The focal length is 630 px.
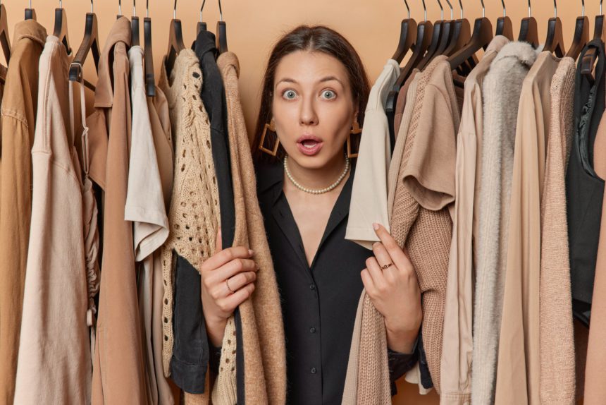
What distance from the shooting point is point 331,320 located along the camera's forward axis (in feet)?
4.84

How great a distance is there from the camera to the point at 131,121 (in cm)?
128

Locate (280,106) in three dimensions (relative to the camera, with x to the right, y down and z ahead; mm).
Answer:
(-52, -216, 1433)

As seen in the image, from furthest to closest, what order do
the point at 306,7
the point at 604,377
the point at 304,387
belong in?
the point at 306,7 > the point at 304,387 > the point at 604,377

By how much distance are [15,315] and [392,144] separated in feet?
2.67

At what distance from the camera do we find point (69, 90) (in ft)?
4.25

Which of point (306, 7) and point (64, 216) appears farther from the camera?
point (306, 7)

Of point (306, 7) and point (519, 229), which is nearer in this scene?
point (519, 229)

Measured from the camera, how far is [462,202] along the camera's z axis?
1.18 m

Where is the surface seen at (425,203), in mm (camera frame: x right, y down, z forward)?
(236, 2, 1225)

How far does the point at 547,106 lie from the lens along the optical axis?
1199 millimetres

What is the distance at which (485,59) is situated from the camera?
4.13 ft

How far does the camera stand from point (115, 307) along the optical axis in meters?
1.20

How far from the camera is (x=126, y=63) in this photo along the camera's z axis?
50.0 inches

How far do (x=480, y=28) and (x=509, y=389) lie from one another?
0.79 meters

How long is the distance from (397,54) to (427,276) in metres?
0.51

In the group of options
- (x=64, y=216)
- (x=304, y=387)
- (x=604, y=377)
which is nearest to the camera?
(x=604, y=377)

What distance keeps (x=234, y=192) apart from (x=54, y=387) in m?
0.50

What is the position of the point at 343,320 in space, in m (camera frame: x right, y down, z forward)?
(0.09, 0.28, 1.48)

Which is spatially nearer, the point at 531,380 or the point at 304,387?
the point at 531,380

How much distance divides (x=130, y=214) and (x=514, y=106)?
0.76 meters

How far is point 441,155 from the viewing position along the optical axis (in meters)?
1.21

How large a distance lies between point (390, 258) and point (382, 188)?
0.14 metres
